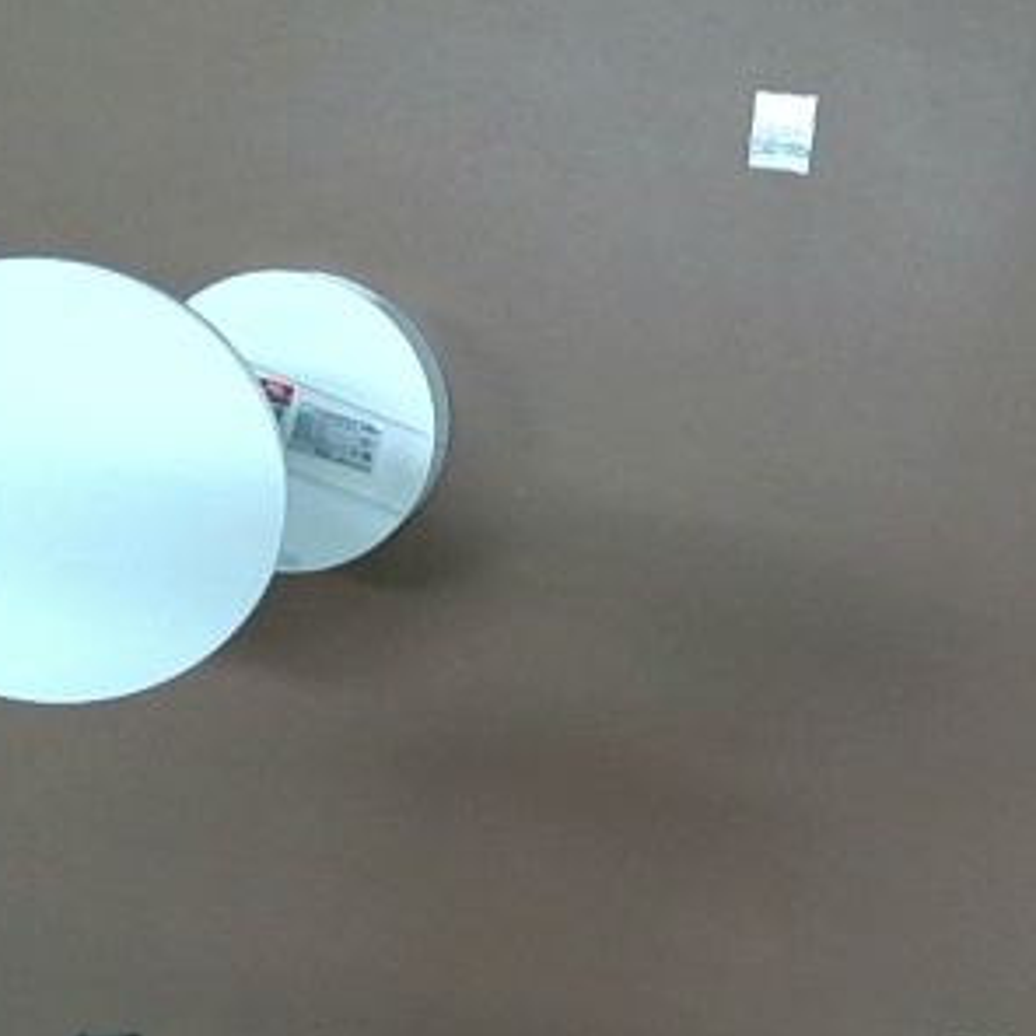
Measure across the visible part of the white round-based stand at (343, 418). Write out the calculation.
True size ≈ 10.7 cm
Edges: (292, 272), (384, 536)
Apparent size = √((384 − 292)² + (536 − 272)²) = 280 px
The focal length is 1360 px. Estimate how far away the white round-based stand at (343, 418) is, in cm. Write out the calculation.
Distance from the camera = focal length × true size / apparent size = 1360 × 10.7 / 280 = 52.0 cm
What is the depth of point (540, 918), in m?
0.60
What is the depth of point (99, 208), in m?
0.54
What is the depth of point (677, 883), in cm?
59.2
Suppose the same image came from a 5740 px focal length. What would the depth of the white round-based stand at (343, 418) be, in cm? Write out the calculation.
Distance from the camera = focal length × true size / apparent size = 5740 × 10.7 / 280 = 219.3 cm
